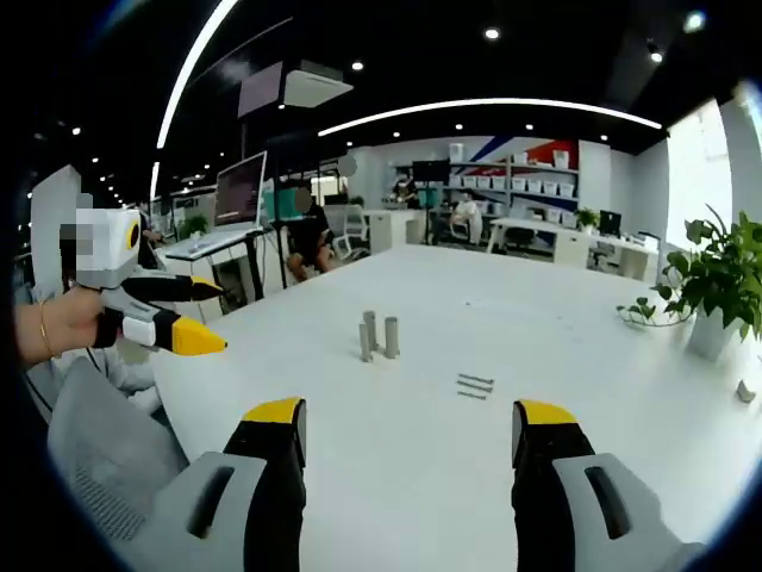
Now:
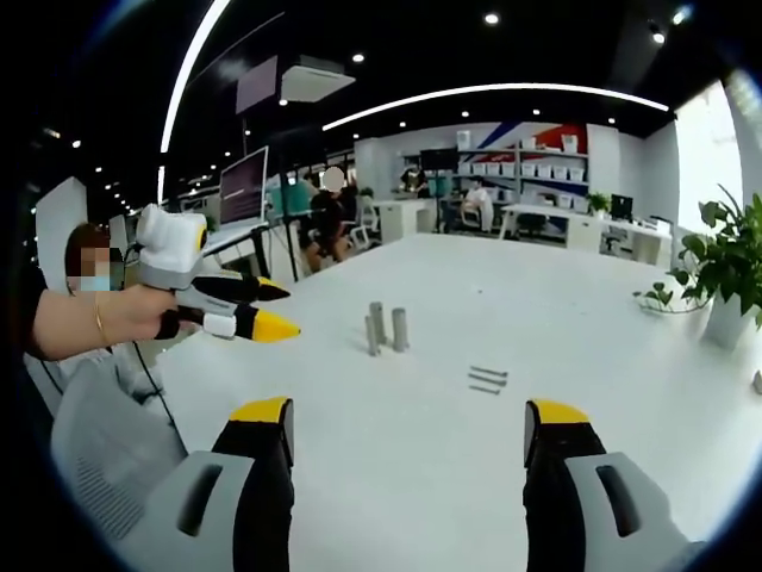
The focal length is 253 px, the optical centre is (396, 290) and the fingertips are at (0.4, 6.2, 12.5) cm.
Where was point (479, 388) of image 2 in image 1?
[467, 394]
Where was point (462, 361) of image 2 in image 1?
[451, 369]
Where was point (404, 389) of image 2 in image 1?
[396, 393]
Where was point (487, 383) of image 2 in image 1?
[474, 389]
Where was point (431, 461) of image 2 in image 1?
[423, 462]
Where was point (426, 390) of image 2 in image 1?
[417, 395]
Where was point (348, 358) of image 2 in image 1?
[341, 363]
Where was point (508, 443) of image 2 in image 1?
[495, 446]
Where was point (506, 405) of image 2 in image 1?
[492, 411]
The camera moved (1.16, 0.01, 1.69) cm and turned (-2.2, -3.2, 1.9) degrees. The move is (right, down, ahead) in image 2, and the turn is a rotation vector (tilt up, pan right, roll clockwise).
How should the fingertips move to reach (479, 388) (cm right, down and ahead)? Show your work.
In image 1: (467, 394)
Lens distortion: small
Without the rotation = (467, 394) rotated by (2.2, 3.2, -1.9) degrees = (485, 382)
Disparity in x = 485 - 479 = 6 px, too small to triangulate
Depth by eye ≈ 28.1 cm
Right of the camera ≈ 10.1 cm
Down from the camera ≈ 12.0 cm
Offset = (right, down, depth) - fingertips = (10.1, 12.0, 28.1) - (0.4, 6.2, 12.5) = (9.7, 5.8, 15.6) cm
Between the fingers? no
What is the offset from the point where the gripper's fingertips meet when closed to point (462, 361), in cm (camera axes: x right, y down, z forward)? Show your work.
In image 1: (451, 369)
Lens distortion: small
Without the rotation = (451, 369) rotated by (2.2, 3.2, -1.9) degrees = (468, 357)
Disparity in x = 468 - 462 = 6 px, too small to triangulate
Depth by eye ≈ 33.4 cm
Right of the camera ≈ 9.1 cm
Down from the camera ≈ 9.9 cm
Offset = (right, down, depth) - fingertips = (9.1, 9.9, 33.4) - (0.4, 6.2, 12.5) = (8.7, 3.7, 20.9) cm
Between the fingers? no
